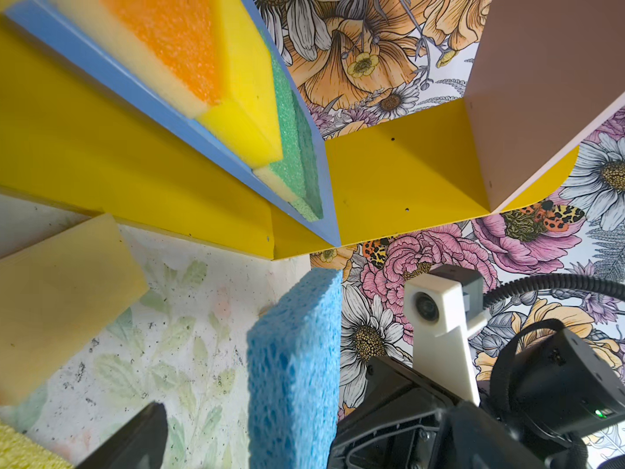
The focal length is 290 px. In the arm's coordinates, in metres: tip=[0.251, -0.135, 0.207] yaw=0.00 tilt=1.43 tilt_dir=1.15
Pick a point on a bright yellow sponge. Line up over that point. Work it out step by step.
Bright yellow sponge: pixel (242, 121)
Where the gripper would land: (302, 423)
Error right in the picture ≈ -0.029 m
Error up in the picture ≈ 0.139 m
Picture right, in the arm's axes = (cos(yaw), sin(yaw)) = (cos(0.00), sin(0.00)) = (1.000, 0.000)
Picture up, in the arm's axes = (-sin(yaw), cos(yaw)) = (0.000, 1.000)
Move = error right × picture right + error up × picture up = -0.029 × (1.000, 0.000) + 0.139 × (0.000, 1.000) = (-0.029, 0.139) m
Target = tip + move = (0.251, -0.135) + (-0.029, 0.139) = (0.222, 0.004) m
Distance to move = √((-0.029)² + 0.139²) = 0.142 m
Lined up already (within 0.02 m)? 0.142 ≥ 0.02, so no
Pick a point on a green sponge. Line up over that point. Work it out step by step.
Green sponge: pixel (289, 176)
Where the gripper would land: (302, 423)
Error right in the picture ≈ 0.039 m (measured parallel to the ground, though from here the point appears left of the landing spot)
Error up in the picture ≈ 0.176 m
Picture right, in the arm's axes = (cos(yaw), sin(yaw)) = (cos(0.00), sin(0.00)) = (1.000, 0.000)
Picture up, in the arm's axes = (-sin(yaw), cos(yaw)) = (0.000, 1.000)
Move = error right × picture right + error up × picture up = 0.039 × (1.000, 0.000) + 0.176 × (0.000, 1.000) = (0.039, 0.176) m
Target = tip + move = (0.251, -0.135) + (0.039, 0.176) = (0.290, 0.041) m
Distance to move = √(0.039² + 0.176²) = 0.180 m
Lined up already (within 0.02 m)? 0.180 ≥ 0.02, so no
